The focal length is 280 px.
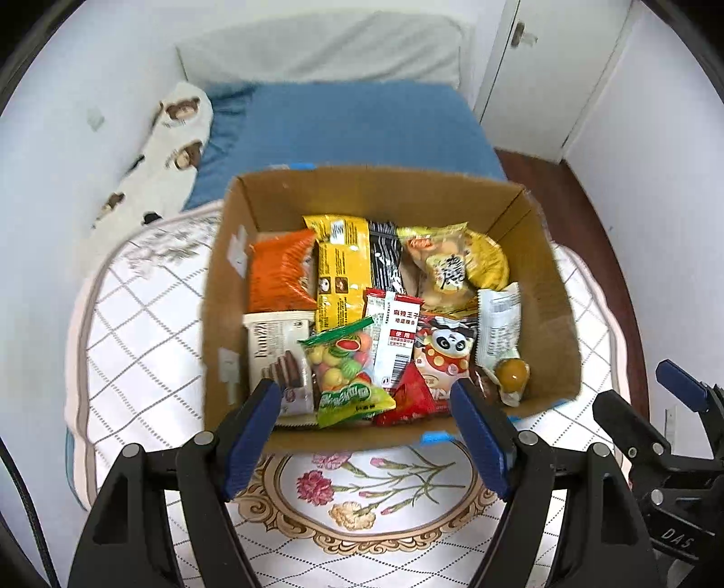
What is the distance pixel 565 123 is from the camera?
3.945 feet

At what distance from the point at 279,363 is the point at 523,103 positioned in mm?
1895

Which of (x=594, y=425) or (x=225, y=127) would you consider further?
(x=225, y=127)

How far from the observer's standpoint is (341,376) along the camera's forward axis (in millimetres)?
229

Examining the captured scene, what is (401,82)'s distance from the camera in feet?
3.384

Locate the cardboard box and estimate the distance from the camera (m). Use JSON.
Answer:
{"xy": [543, 290], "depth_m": 0.275}

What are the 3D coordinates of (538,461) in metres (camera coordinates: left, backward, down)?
(-0.052, -0.064, 0.047)

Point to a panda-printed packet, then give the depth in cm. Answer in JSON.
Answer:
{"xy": [444, 353], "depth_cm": 26.6}

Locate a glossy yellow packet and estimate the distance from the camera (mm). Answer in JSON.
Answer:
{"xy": [340, 267], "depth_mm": 269}

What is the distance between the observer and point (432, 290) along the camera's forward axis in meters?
0.290

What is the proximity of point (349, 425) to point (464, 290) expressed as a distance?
0.182 meters

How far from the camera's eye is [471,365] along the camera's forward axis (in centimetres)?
27.7

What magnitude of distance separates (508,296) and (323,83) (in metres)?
1.320

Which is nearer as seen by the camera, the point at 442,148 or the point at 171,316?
the point at 171,316

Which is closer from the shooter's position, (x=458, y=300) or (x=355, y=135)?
(x=458, y=300)

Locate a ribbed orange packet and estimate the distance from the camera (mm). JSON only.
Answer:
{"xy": [281, 276], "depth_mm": 249}

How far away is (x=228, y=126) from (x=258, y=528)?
4.155 ft

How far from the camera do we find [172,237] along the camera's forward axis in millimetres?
293

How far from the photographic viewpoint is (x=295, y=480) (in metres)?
0.238

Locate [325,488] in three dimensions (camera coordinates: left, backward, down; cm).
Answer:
(4.5, -23.9, 18.5)

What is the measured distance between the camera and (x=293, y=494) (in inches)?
9.17

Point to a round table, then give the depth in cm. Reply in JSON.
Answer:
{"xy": [150, 362], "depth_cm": 22.8}
